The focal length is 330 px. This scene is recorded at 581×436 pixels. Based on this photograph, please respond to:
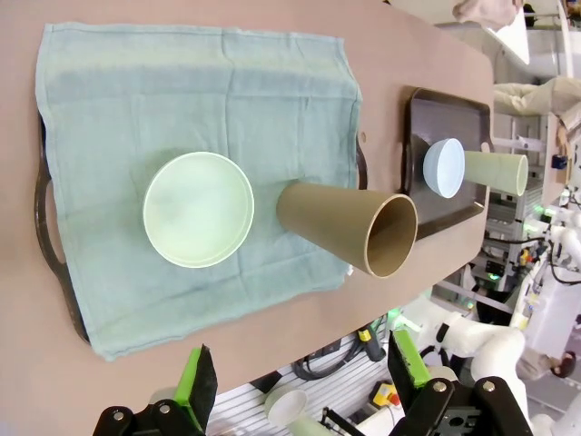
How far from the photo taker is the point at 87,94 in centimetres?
24.6

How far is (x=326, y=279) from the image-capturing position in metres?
0.488

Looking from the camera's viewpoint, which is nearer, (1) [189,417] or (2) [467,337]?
(1) [189,417]

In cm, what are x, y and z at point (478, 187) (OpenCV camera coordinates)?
(51.5, -10.0, 77.2)

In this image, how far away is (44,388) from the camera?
11.27 inches

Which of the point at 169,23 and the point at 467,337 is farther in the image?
the point at 467,337

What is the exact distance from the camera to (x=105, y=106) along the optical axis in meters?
0.262

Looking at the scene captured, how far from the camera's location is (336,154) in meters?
0.461

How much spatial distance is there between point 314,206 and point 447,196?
1.199 feet

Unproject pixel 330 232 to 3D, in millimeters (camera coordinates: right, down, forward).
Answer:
(46, 7, 335)

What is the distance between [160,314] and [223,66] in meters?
0.289

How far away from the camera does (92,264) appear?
29.8 cm

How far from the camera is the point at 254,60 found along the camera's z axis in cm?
35.3

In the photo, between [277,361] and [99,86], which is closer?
[99,86]

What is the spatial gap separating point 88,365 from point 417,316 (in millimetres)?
841

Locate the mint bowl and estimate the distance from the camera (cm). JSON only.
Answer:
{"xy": [197, 209], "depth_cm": 34.2}

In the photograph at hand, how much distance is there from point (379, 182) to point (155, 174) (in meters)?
0.403

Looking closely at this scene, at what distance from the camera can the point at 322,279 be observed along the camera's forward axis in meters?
0.485
